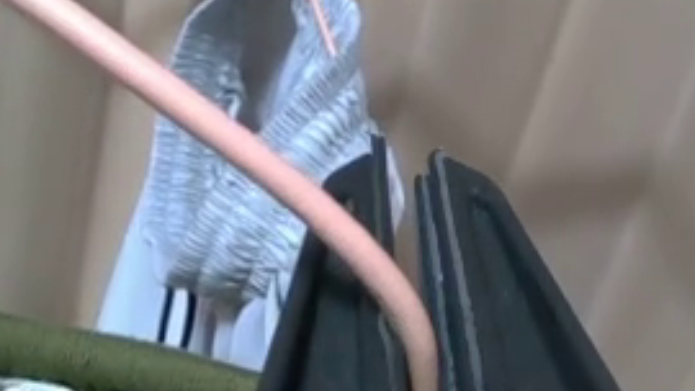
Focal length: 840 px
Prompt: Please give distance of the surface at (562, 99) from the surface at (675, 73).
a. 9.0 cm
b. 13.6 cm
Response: a. 9.0 cm

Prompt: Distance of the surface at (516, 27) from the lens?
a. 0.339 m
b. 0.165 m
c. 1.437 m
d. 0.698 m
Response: d. 0.698 m

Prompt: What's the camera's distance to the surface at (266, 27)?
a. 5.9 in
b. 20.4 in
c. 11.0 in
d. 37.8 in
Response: b. 20.4 in

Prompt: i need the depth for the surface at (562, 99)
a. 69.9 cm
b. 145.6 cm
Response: a. 69.9 cm

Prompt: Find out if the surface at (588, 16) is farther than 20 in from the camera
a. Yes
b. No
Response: a. Yes

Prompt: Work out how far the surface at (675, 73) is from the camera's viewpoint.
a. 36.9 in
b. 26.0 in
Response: b. 26.0 in

